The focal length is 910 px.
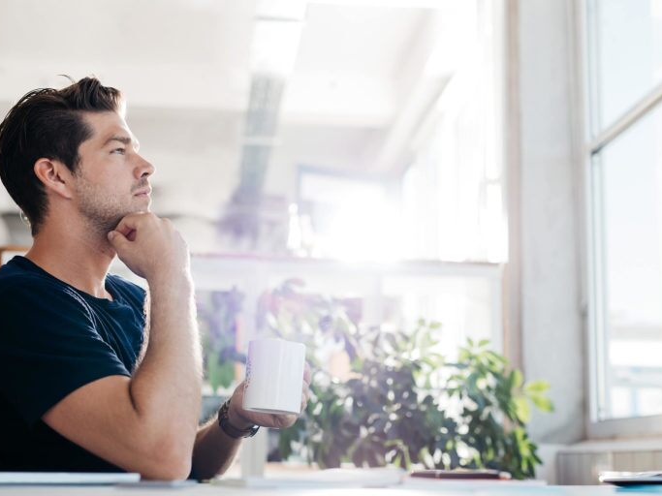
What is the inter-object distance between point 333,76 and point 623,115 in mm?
4533

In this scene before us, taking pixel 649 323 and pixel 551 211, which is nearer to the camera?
pixel 649 323

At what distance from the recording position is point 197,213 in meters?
10.1

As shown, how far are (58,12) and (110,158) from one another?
482 cm

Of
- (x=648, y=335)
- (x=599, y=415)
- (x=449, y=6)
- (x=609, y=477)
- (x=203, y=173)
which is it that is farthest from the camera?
(x=203, y=173)

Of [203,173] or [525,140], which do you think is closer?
[525,140]

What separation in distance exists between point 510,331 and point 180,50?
172 inches

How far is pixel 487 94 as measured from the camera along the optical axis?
4.48m

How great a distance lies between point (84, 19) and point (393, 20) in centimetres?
210

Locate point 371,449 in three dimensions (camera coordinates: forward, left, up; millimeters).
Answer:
(2842, -127, -630)

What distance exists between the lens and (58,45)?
6636 millimetres

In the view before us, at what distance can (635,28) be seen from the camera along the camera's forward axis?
2948 mm

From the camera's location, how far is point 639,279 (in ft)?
9.29

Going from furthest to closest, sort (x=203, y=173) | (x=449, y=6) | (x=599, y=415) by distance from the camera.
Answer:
(x=203, y=173) → (x=449, y=6) → (x=599, y=415)

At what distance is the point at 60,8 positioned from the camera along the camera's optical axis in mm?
6014

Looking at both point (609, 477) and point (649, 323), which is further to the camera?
point (649, 323)

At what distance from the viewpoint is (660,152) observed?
267 cm

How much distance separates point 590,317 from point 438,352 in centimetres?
61

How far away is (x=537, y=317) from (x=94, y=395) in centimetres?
229

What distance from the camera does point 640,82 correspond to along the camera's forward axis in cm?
292

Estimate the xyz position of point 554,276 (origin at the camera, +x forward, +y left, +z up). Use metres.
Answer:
(3.32, -0.81, -0.10)

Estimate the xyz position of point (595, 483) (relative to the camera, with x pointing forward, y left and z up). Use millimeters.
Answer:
(2789, -807, -720)

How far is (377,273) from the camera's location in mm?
3124
